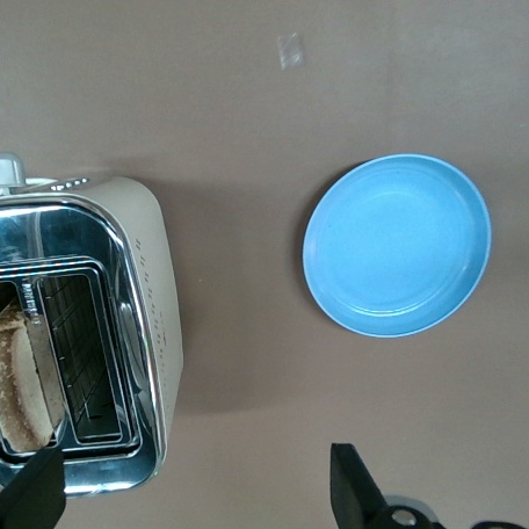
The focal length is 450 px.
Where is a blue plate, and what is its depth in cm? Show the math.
Location: (396, 249)
Opposite edges: (328, 314), (466, 176)
Apparent size = √((466 - 328)² + (314 - 176)²) = 195 px
Physical size ≈ 19.9 cm
Distance = focal length · physical size / apparent size = 450 · 19.9 / 195 = 45.9 cm
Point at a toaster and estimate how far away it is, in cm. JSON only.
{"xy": [74, 252], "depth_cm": 30.6}
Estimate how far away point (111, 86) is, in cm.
44.2
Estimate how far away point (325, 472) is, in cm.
58.7
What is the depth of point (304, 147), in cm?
46.2
